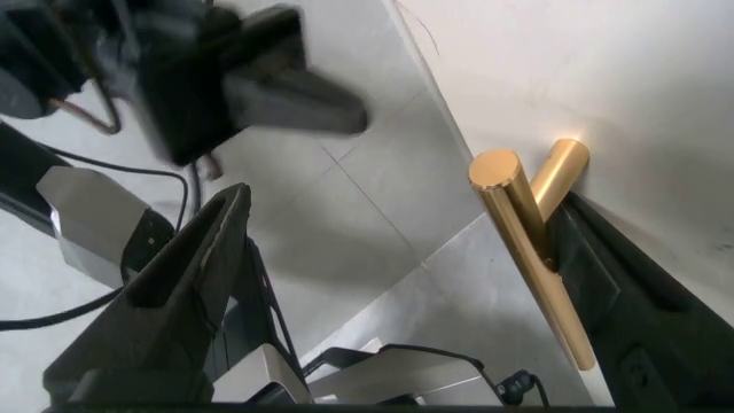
the surface at (401, 191) camera depth (centimetres): 74
the surface at (365, 43) camera depth (centimetres): 55
the surface at (367, 304) camera depth (centimetres): 95
the surface at (541, 337) camera depth (centimetres): 71
the surface at (399, 189) camera depth (centimetres): 74
the surface at (325, 240) camera depth (centimetres): 77
the surface at (154, 184) range from camera (centimetres): 60
